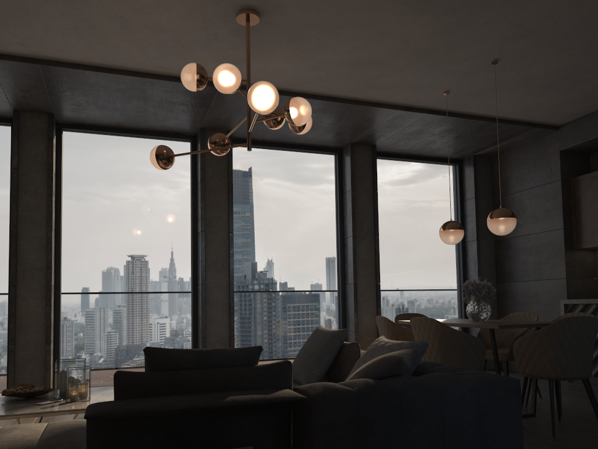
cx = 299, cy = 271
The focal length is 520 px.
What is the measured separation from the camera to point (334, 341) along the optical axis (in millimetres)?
3600

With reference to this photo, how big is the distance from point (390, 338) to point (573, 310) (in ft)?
8.98

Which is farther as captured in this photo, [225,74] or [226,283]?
[226,283]

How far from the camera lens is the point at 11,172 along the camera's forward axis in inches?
216

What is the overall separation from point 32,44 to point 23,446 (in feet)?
10.9

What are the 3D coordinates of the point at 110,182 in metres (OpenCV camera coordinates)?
(-2.15, -1.01, 5.86)

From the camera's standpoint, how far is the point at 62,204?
18.6ft

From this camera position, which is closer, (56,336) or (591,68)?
(591,68)

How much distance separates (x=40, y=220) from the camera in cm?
535

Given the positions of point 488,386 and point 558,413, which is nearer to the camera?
point 488,386

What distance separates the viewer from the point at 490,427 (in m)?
2.41

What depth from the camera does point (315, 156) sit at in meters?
6.75

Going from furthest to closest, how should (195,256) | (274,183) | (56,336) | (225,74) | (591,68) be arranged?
1. (274,183)
2. (195,256)
3. (56,336)
4. (591,68)
5. (225,74)

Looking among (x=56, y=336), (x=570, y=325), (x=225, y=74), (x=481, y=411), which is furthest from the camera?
(x=56, y=336)

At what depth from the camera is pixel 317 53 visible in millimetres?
4340

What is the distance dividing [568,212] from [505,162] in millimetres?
1254

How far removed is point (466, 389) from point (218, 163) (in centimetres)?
441

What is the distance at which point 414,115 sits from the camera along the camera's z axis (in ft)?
18.6

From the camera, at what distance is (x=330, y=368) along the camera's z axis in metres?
3.73

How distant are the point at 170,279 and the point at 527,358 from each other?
12.9 ft

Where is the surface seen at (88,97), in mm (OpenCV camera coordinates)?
(-2054, -1701, 5032)

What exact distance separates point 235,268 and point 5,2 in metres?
3.51

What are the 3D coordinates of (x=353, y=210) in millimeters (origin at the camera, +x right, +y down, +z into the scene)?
(687, -783, 6555)
